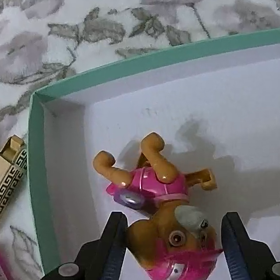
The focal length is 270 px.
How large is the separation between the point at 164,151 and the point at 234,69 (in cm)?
8.0

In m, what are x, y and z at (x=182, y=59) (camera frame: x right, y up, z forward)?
(0.027, 0.053, 0.170)

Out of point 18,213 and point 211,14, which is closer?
point 18,213

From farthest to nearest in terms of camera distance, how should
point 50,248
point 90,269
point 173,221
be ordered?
point 50,248
point 173,221
point 90,269

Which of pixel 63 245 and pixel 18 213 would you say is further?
pixel 18 213

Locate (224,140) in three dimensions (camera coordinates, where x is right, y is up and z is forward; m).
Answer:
(0.052, 0.000, 0.162)

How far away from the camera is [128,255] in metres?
0.14

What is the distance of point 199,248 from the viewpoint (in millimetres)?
107

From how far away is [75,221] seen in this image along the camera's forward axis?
15.7 centimetres

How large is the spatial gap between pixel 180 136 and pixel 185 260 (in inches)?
3.29

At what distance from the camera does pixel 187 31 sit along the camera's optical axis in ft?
0.68

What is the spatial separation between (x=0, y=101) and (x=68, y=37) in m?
0.08

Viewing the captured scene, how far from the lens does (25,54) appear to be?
0.726 feet

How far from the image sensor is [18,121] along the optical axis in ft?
0.65

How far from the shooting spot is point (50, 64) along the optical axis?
0.694 feet

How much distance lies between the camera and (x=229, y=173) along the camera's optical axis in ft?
0.50

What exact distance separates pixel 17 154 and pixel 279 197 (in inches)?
6.57
